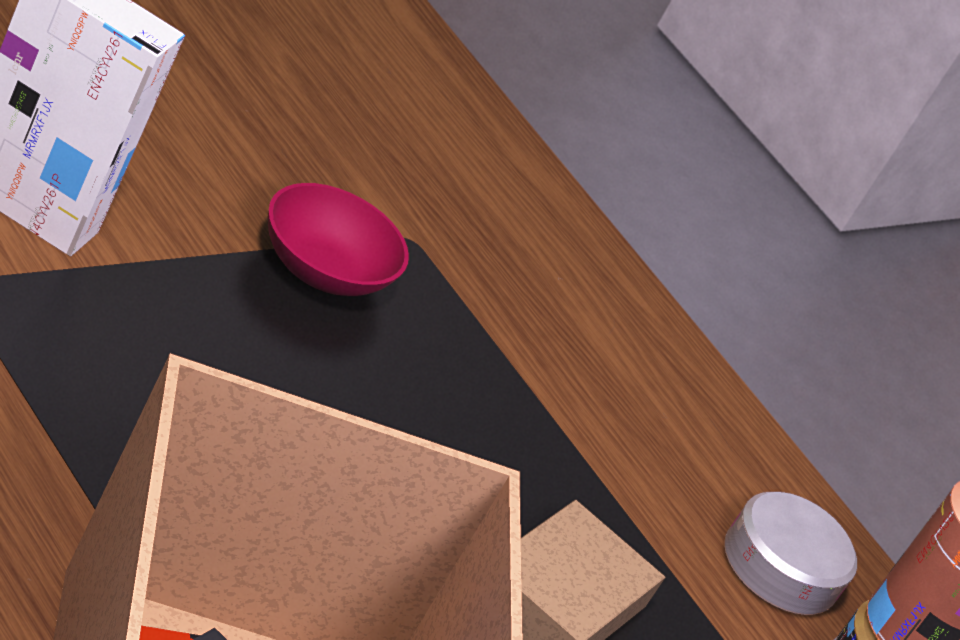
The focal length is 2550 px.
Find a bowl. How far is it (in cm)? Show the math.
Pixel: (335, 239)
Edge pixels: (269, 208), (400, 274)
Apparent size = sqrt((400 - 269)^2 + (274 - 208)^2) = 147 px
Actual size: about 9.9 cm
Depth = focal length * actual size / apparent size = 2550 * 9.9 / 147 = 171.7 cm
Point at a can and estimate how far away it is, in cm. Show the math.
Pixel: (790, 553)
Edge pixels: (738, 516), (842, 590)
Apparent size = sqrt((842 - 738)^2 + (590 - 516)^2) = 128 px
Actual size: about 8.3 cm
Depth = focal length * actual size / apparent size = 2550 * 8.3 / 128 = 165.4 cm
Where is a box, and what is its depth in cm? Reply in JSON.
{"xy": [580, 578], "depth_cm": 155.8}
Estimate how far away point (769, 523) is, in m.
1.675
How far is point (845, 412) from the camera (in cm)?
334.5
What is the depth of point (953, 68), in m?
3.525
